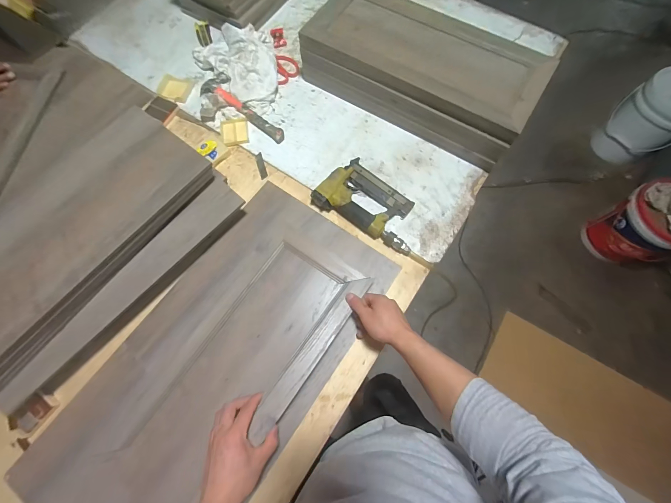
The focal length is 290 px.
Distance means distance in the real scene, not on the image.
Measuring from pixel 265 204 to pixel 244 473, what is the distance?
495mm

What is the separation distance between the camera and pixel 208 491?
15.63 inches

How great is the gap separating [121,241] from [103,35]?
794mm

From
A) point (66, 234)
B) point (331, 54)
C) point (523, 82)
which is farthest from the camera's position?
point (331, 54)

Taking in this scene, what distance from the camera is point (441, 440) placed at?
0.461m

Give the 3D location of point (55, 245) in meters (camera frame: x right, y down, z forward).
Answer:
(-0.491, -0.010, 0.512)

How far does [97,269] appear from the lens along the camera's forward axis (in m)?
0.513

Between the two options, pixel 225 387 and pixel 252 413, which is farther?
pixel 225 387

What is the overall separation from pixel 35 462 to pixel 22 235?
1.314 ft

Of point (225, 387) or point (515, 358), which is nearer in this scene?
point (225, 387)

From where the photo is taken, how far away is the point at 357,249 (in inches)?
25.05

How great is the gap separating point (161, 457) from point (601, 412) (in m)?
1.704

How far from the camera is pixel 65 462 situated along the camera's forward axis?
20.32 inches

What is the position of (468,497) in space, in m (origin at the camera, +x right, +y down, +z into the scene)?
(0.164, 0.305, 0.363)

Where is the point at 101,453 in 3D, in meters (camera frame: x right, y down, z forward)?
(-0.415, 0.359, 0.518)

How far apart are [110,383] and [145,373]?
0.224 ft

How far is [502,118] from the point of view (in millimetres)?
612

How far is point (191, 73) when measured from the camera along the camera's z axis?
2.670 ft

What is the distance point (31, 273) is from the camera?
50.3 centimetres

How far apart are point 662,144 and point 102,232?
2.497 m

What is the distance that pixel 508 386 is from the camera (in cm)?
150.5

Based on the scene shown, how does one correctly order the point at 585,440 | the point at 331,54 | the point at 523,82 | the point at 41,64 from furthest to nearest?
the point at 585,440 → the point at 41,64 → the point at 331,54 → the point at 523,82
